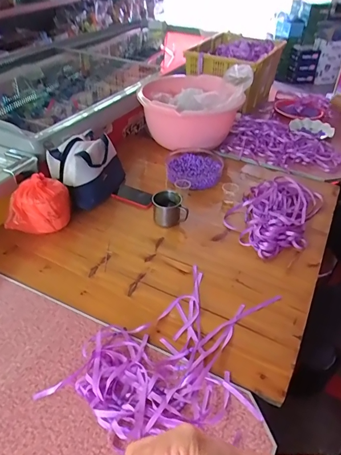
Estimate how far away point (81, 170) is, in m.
1.081
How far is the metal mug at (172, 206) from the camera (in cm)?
107.7
